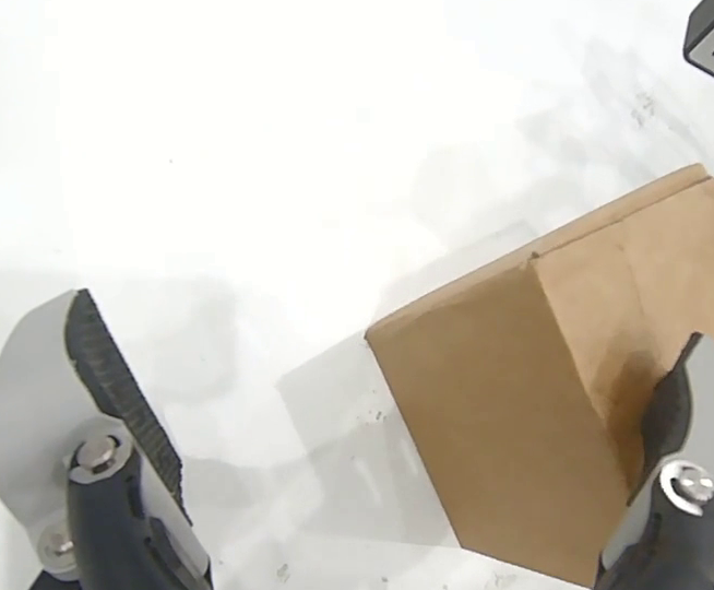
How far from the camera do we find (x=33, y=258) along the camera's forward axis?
0.139 metres

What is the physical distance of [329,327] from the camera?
16.8cm

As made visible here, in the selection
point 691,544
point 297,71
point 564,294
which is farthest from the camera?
point 297,71

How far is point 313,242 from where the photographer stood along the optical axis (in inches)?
6.83

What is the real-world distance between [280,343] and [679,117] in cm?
26.6

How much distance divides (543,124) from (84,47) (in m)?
0.181

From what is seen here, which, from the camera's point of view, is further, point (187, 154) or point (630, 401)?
point (187, 154)

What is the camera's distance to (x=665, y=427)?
9.2 cm

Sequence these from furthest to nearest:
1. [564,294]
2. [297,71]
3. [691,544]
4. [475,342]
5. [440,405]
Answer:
[297,71], [440,405], [475,342], [564,294], [691,544]

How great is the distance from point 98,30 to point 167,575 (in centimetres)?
15.9

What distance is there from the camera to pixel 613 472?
0.108m

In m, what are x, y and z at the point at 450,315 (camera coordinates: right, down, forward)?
(0.024, 0.005, 0.135)

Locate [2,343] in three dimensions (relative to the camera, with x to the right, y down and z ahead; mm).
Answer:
(-88, 12, 132)

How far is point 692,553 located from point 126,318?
137mm

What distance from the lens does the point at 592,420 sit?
10.7 centimetres

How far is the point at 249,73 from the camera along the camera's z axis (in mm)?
179

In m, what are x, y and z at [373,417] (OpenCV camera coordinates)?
(0.005, 0.039, 0.167)

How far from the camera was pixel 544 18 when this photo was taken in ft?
0.828

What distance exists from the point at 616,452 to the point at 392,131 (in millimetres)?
138

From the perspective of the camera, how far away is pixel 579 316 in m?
0.108

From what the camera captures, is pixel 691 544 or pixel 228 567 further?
pixel 228 567

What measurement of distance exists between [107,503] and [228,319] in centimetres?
9.0

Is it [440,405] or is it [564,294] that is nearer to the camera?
[564,294]
